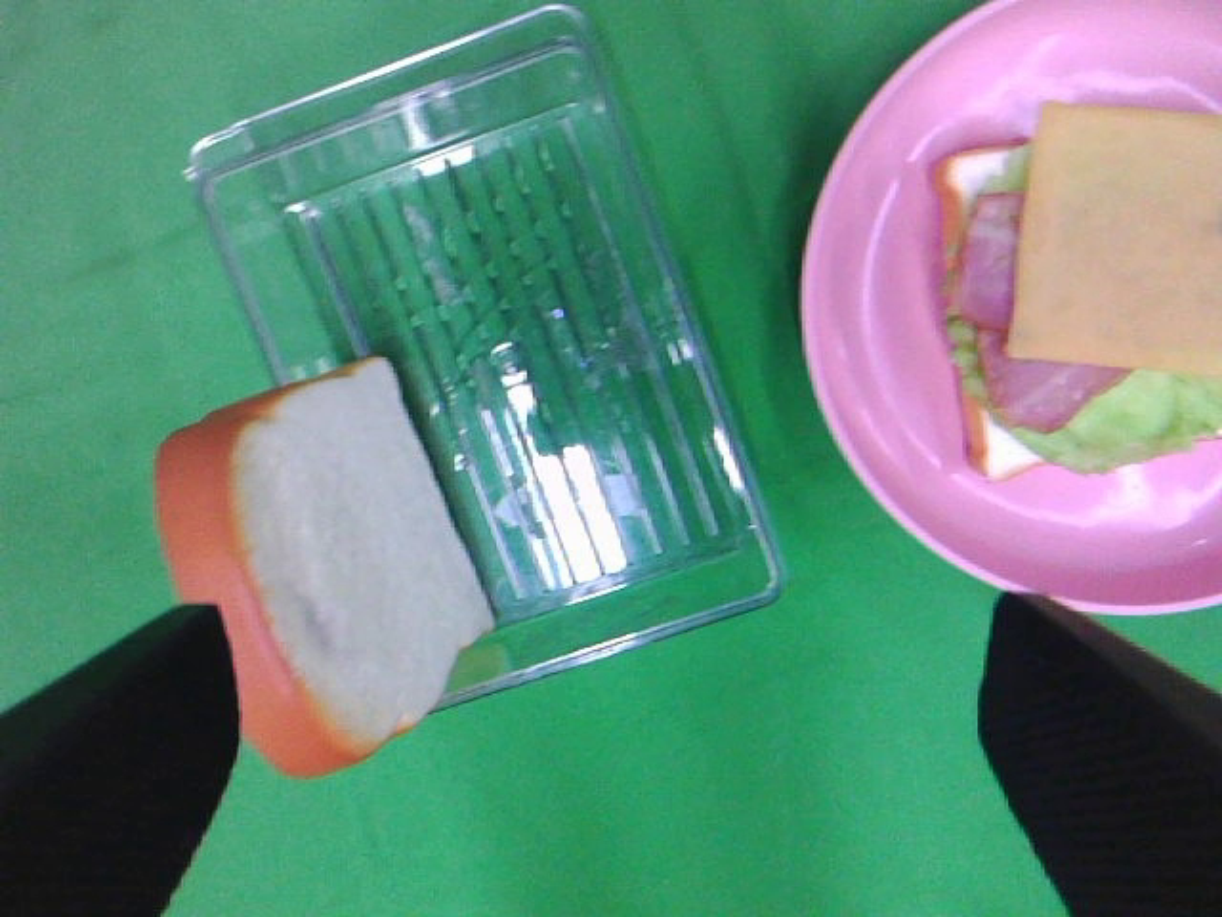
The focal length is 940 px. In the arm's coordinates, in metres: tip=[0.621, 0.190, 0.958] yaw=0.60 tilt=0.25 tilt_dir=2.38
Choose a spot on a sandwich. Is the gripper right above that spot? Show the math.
Sandwich: pixel (1079, 228)
Where the gripper would land: (628, 432)
Gap right in the picture: about 0.141 m
Gap up in the picture: about 0.072 m
Picture right, in the arm's axes = (cos(yaw), sin(yaw)) = (cos(0.60), sin(0.60)) = (0.825, 0.565)
Picture up, in the arm's axes = (-sin(yaw), cos(yaw)) = (-0.565, 0.825)
Move = gap right * picture right + gap up * picture up = 0.141 * (0.825, 0.565) + 0.072 * (-0.565, 0.825) = (0.076, 0.139) m
Goal = tip + move = (0.621, 0.190) + (0.076, 0.139) = (0.697, 0.329) m
Length of the move = sqrt(0.076^2 + 0.139^2) = 0.158 m
Lined up (within 0.02 m)? 0.158 >= 0.02, so no
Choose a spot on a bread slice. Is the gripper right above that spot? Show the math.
Bread slice: pixel (302, 516)
Where the gripper would land: (628, 432)
Gap right in the picture: about -0.082 m
Gap up in the picture: about -0.010 m
Picture right, in the arm's axes = (cos(yaw), sin(yaw)) = (cos(0.60), sin(0.60)) = (0.825, 0.565)
Picture up, in the arm's axes = (-sin(yaw), cos(yaw)) = (-0.565, 0.825)
Move = gap right * picture right + gap up * picture up = -0.082 * (0.825, 0.565) + (-0.010) * (-0.565, 0.825) = (-0.062, -0.055) m
Goal = tip + move = (0.621, 0.190) + (-0.062, -0.055) = (0.559, 0.135) m
Length of the move = sqrt((-0.062)^2 + (-0.055)^2) = 0.083 m
Lined up (within 0.02 m)? 0.083 >= 0.02, so no
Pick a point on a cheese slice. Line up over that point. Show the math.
Cheese slice: pixel (1117, 287)
Where the gripper would land: (628, 432)
Gap right in the picture: about 0.153 m
Gap up in the picture: about 0.054 m
Picture right, in the arm's axes = (cos(yaw), sin(yaw)) = (cos(0.60), sin(0.60)) = (0.825, 0.565)
Picture up, in the arm's axes = (-sin(yaw), cos(yaw)) = (-0.565, 0.825)
Move = gap right * picture right + gap up * picture up = 0.153 * (0.825, 0.565) + 0.054 * (-0.565, 0.825) = (0.096, 0.131) m
Goal = tip + move = (0.621, 0.190) + (0.096, 0.131) = (0.717, 0.321) m
Length of the move = sqrt(0.096^2 + 0.131^2) = 0.162 m
Lined up before the move (within 0.02 m)? 0.162 >= 0.02, so no
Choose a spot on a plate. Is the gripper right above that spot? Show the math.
Plate: pixel (1121, 543)
Where the gripper would land: (628, 432)
Gap right in the picture: about 0.173 m
Gap up in the picture: about -0.034 m
Picture right, in the arm's axes = (cos(yaw), sin(yaw)) = (cos(0.60), sin(0.60)) = (0.825, 0.565)
Picture up, in the arm's axes = (-sin(yaw), cos(yaw)) = (-0.565, 0.825)
Move = gap right * picture right + gap up * picture up = 0.173 * (0.825, 0.565) + (-0.034) * (-0.565, 0.825) = (0.162, 0.070) m
Goal = tip + move = (0.621, 0.190) + (0.162, 0.070) = (0.783, 0.260) m
Length of the move = sqrt(0.162^2 + 0.070^2) = 0.176 m
Lined up (within 0.02 m)? 0.176 >= 0.02, so no
